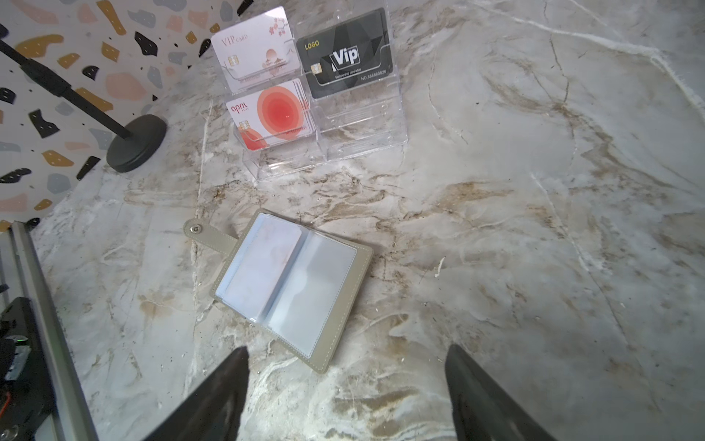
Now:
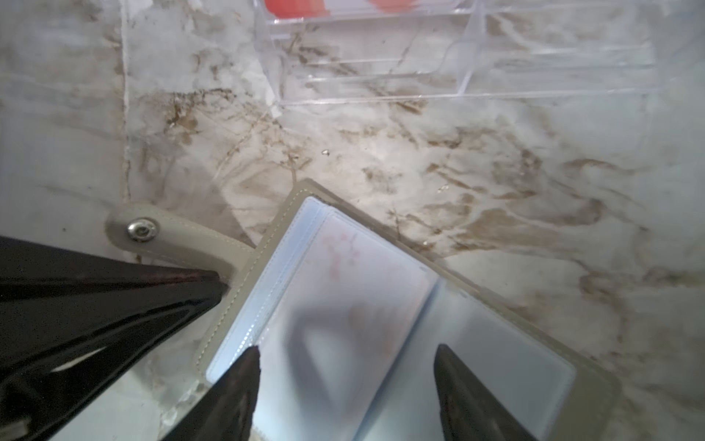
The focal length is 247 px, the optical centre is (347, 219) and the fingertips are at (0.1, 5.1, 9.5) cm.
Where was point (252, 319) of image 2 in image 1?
[234, 265]
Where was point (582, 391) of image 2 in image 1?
[358, 257]
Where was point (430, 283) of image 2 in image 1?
[303, 233]
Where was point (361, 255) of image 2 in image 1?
[277, 228]
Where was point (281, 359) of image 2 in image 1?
[243, 277]
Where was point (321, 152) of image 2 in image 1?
[271, 195]
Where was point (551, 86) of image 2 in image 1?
[363, 150]
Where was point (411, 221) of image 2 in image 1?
[305, 214]
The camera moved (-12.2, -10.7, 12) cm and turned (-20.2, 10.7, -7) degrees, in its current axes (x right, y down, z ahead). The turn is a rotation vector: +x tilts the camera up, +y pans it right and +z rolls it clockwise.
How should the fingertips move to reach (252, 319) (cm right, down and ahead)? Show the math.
Match in image 1: (234, 265)
Lens distortion: small
Without the rotation = (234, 265) rotated by (20.2, -10.7, 7) degrees = (171, 158)
Parallax in y = 158 - 319 = -161 px
Pixels from centre = 158 - 219 = -61 px
Depth = (focal length * move down - pixels from centre * move ahead) / parallax = (247 * (-10.7) - (-61) * 12) / (-161) = (-2642.9 - (-732)) / (-161) = -1910.9 / (-161) = 11.9 cm
Right of the camera: about -4.6 cm
Down from the camera: about 4.5 cm
From the fingertips = (right, down, depth) - fingertips = (-4.6, 4.5, 11.9) - (0.1, 5.1, 9.5) = (-4.7, -0.6, 2.4) cm
Between the fingers? no
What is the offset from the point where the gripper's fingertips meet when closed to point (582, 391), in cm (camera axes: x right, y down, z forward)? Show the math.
Match in image 1: (358, 257)
Lens distortion: small
Without the rotation = (358, 257) rotated by (20.2, -10.7, 7) degrees = (312, 167)
Parallax in x = 312 - 582 = -270 px
Pixels from centre = 312 - 347 = -35 px
Depth = (focal length * move right - pixels from centre * move ahead) / parallax = (247 * (-12.2) - (-35) * 12) / (-270) = (-3013.4 - (-420)) / (-270) = -2593.4 / (-270) = 9.6 cm
Right of the camera: about 9.2 cm
Down from the camera: about 6.2 cm
From the fingertips = (right, down, depth) - fingertips = (9.2, 6.2, 9.6) - (0.1, 5.1, 9.5) = (9.1, 1.1, 0.1) cm
Between the fingers? no
